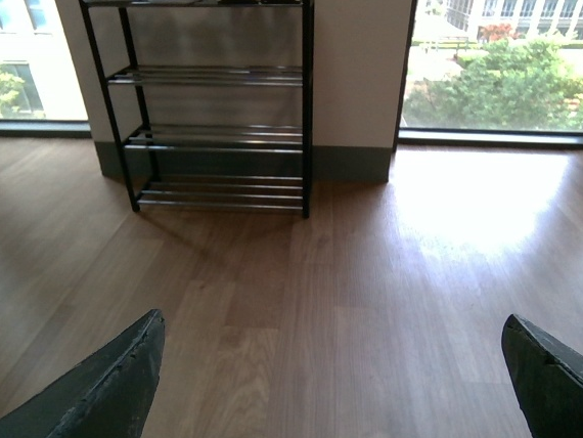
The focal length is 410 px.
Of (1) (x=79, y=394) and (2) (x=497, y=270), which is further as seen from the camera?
(2) (x=497, y=270)

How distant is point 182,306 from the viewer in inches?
31.84

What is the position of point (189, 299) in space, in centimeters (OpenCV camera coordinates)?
(-20.6, 16.3, 82.6)

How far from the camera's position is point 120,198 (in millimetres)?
1180

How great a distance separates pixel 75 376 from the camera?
71 millimetres

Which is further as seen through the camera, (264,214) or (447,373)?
(264,214)

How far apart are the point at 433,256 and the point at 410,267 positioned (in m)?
0.074

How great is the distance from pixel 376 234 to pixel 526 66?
87.9cm

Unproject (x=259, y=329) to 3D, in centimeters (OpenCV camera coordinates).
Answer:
(-6.0, 20.6, 75.6)

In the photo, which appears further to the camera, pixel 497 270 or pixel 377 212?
pixel 377 212

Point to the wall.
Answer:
(352, 66)

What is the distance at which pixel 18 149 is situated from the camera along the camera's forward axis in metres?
1.484

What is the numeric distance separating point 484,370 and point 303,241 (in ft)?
1.597

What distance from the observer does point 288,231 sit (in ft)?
3.383

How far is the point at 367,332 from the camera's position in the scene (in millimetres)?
745

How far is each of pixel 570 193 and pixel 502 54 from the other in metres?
0.522

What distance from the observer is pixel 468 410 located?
0.606 meters

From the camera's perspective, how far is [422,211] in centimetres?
109.9
